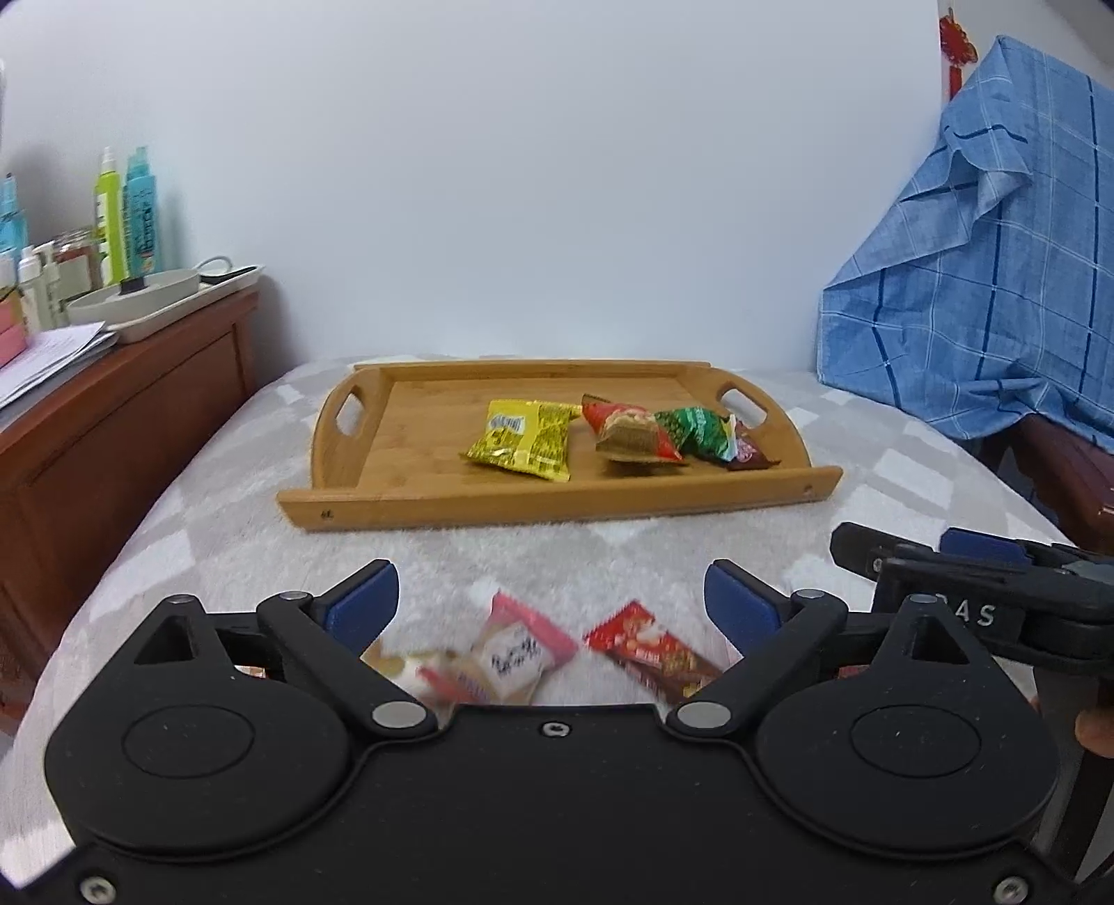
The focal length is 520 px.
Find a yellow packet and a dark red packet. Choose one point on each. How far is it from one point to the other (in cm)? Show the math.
Yellow packet: pixel (522, 439), depth ~ 37.1 cm
Dark red packet: pixel (748, 452), depth ~ 36.5 cm
Difference in the image plane ~ 16.6 cm
Depth difference = 37.1 - 36.5 = 0.6 cm
Distance = sqrt(difference in the image plane**2 + depth difference**2) = sqrt(16.6**2 + 0.6**2) = 16.6 cm
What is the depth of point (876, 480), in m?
0.39
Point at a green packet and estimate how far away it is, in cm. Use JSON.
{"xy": [695, 432], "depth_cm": 36.3}
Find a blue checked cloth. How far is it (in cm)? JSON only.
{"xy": [975, 278], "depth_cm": 58.9}
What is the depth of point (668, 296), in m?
0.69
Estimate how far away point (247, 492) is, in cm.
34.2
